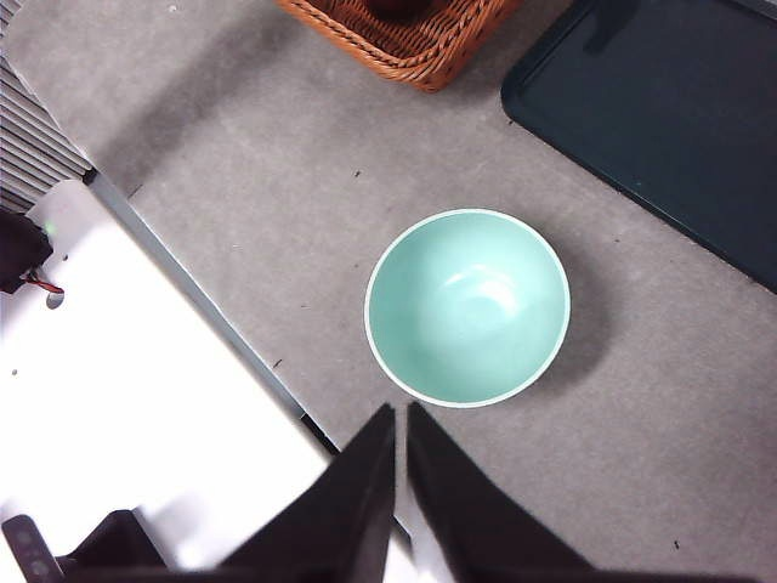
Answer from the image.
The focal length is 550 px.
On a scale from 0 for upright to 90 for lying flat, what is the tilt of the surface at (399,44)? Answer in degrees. 89°.
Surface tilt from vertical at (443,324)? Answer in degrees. 74°.
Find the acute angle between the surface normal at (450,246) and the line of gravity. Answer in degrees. 69°.
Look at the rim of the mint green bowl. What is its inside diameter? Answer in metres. 0.110m.
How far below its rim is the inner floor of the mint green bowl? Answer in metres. 0.058m.
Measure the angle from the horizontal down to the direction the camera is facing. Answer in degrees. 65°.
